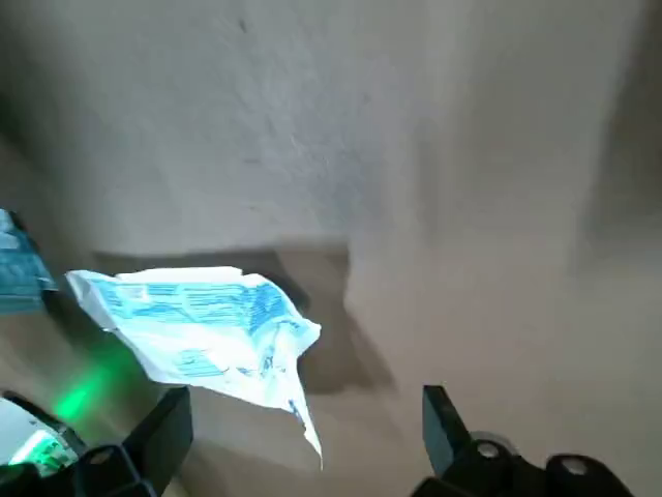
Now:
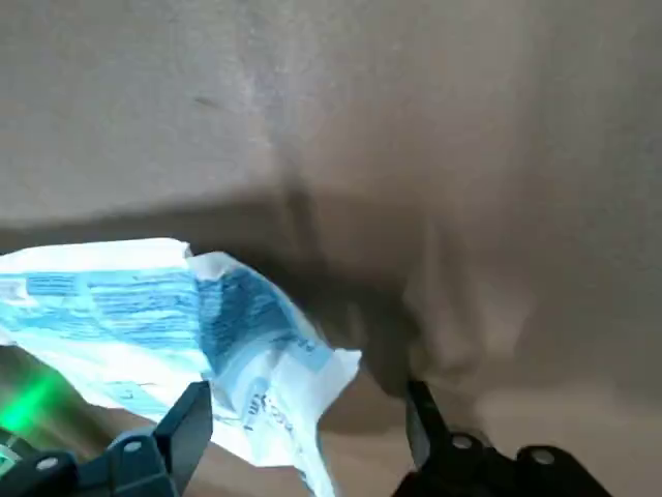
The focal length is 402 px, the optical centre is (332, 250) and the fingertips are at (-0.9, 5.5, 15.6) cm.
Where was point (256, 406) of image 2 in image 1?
[267, 364]
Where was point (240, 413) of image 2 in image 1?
[258, 366]
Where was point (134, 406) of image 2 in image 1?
[190, 370]
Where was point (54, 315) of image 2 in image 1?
[158, 307]
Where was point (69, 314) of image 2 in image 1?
[168, 306]
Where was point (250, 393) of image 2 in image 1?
[264, 356]
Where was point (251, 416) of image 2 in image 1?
[264, 370]
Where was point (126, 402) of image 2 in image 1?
[186, 367]
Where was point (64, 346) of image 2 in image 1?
[158, 327]
